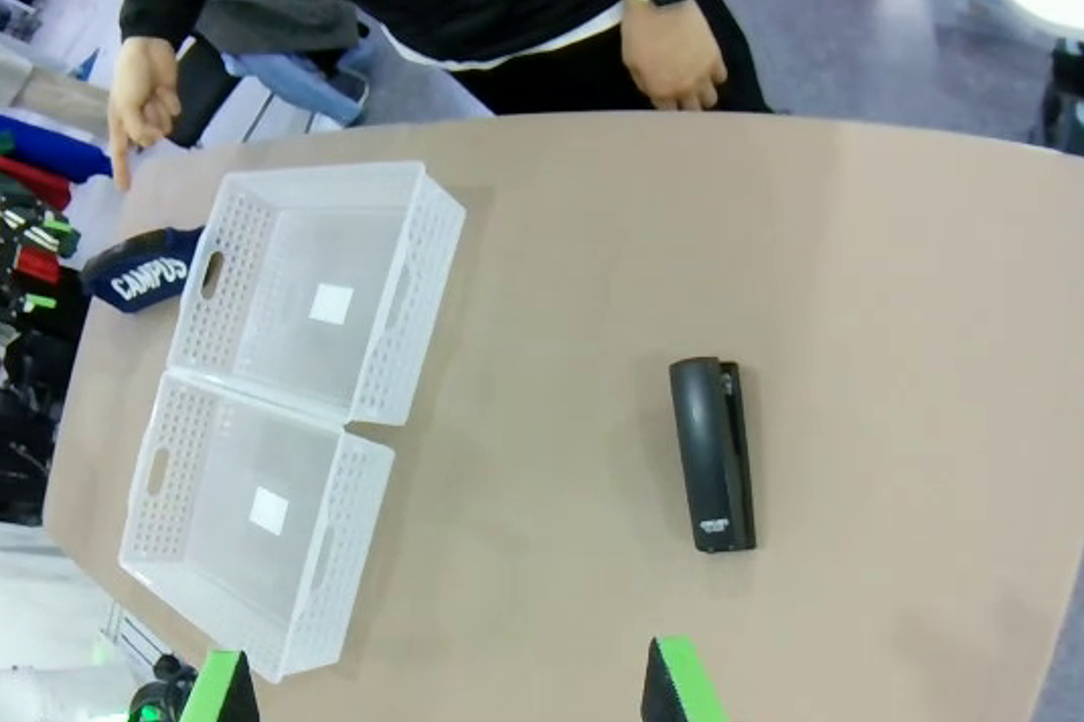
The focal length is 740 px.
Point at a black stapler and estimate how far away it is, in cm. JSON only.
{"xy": [706, 382], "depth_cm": 40.7}
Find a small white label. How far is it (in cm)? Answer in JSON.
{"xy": [331, 301], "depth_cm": 69.0}
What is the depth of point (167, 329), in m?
0.88
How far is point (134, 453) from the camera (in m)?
0.88
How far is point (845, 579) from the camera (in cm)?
38.6
